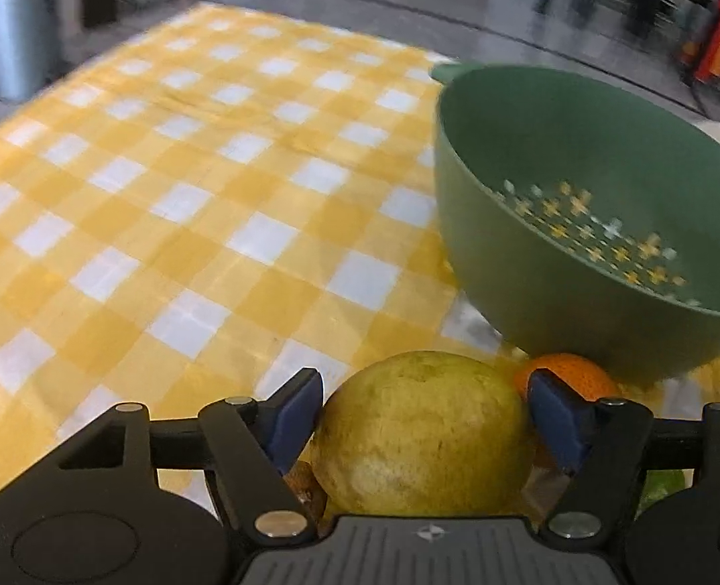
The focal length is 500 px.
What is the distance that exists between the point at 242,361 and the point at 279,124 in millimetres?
197

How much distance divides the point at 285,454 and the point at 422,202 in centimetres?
21.0

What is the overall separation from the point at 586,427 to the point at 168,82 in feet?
1.321

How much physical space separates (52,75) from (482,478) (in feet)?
5.110

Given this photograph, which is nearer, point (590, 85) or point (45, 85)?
point (590, 85)

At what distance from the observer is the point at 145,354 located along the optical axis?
0.204 metres

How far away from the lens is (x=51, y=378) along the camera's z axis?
0.188 metres

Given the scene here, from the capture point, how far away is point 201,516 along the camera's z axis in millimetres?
64

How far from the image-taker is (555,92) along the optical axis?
256 millimetres

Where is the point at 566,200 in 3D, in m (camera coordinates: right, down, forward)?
(0.121, -0.054, 0.276)

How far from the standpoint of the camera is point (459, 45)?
5.545ft

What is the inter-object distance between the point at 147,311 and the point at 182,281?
2.5 centimetres

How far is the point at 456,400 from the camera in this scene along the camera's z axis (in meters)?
0.124

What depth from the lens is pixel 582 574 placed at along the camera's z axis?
4.8 cm

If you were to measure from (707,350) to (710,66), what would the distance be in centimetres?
258.1

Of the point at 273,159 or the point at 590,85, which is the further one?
the point at 273,159

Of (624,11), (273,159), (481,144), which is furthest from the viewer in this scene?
(624,11)

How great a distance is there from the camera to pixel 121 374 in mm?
196

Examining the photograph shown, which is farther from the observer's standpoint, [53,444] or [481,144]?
[481,144]

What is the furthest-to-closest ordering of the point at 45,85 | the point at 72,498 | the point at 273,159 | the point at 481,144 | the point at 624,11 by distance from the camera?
the point at 624,11, the point at 45,85, the point at 273,159, the point at 481,144, the point at 72,498

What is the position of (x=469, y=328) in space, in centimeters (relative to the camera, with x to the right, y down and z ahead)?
(5.1, 1.7, 23.1)

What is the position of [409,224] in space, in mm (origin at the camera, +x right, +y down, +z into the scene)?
(27, -38, 278)

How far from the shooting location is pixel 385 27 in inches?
68.06
